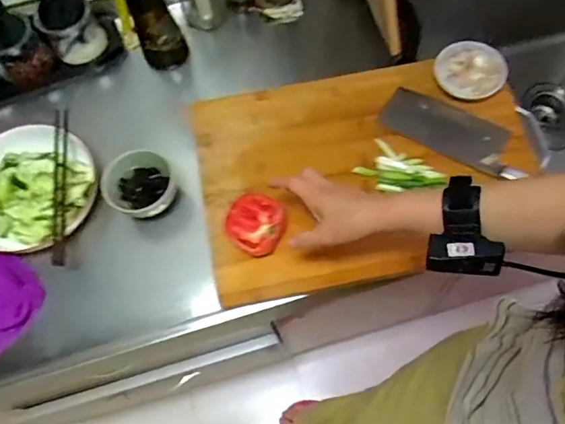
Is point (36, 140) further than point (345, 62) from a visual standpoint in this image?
No

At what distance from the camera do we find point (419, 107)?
74.4 centimetres

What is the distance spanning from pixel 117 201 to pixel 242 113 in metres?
0.219

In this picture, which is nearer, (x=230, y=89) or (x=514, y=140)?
(x=514, y=140)

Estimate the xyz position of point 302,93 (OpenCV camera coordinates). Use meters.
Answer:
(0.030, -0.177, 0.762)

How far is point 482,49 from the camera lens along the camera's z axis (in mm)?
738

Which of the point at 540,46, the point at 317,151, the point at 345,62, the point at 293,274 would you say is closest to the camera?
the point at 293,274

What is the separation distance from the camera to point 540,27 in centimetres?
109.6

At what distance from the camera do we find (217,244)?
679 millimetres

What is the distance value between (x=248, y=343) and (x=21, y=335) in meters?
0.378

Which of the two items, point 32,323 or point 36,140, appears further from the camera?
point 36,140

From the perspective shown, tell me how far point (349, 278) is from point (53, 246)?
40.5cm

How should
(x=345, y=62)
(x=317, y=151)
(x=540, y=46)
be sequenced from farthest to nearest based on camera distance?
(x=540, y=46) > (x=345, y=62) > (x=317, y=151)

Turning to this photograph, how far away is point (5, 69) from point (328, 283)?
2.024ft

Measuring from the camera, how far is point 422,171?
27.04 inches

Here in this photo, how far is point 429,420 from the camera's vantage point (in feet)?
2.114

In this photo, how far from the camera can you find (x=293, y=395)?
1.429 meters

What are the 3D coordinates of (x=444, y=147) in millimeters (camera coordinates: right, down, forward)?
(231, -92, 705)

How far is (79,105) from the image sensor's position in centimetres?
92.2

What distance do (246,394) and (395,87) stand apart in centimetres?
101.0

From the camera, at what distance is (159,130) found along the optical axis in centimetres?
99.4

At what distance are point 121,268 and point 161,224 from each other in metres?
0.085

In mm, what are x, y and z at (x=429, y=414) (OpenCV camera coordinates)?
(198, 272, 636)
